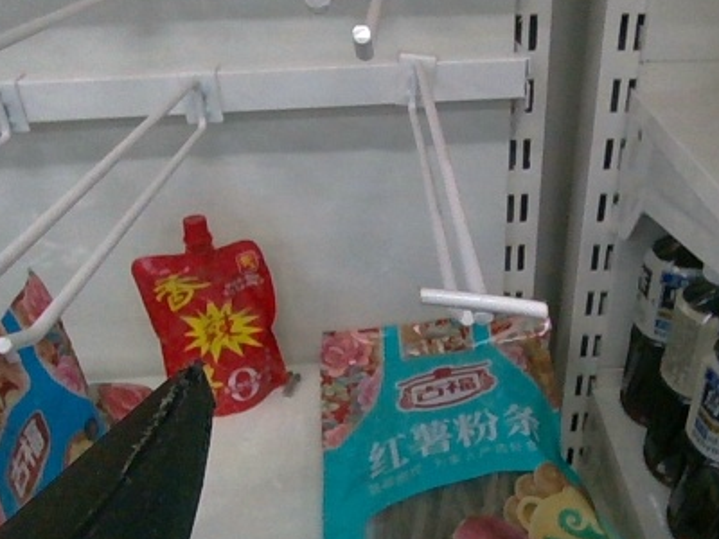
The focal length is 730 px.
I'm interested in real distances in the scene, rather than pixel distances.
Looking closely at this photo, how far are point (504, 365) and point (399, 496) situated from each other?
14.6cm

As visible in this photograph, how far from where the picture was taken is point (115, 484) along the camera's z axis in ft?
0.258

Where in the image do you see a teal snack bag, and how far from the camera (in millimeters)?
(468, 507), 459 millimeters

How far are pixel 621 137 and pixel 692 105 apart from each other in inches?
2.71

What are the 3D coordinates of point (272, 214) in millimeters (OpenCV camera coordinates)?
(-69, -44, 588)

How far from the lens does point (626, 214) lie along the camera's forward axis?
56.7cm

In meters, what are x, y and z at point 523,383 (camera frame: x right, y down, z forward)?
(0.128, 0.089, 0.553)

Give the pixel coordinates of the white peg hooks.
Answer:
(441, 191)

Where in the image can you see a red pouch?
(216,327)

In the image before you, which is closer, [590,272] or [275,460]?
[275,460]

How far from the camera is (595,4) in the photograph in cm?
51.5

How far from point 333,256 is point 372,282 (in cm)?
4.4

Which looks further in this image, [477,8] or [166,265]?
[166,265]

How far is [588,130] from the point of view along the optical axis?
0.563 metres

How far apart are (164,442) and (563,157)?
56.0 cm

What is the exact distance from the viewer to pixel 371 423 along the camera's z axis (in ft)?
1.844

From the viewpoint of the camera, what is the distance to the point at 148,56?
1.664 feet

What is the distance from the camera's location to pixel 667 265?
21.67 inches

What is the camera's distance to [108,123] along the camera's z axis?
21.13 inches

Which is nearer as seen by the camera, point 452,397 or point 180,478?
point 180,478
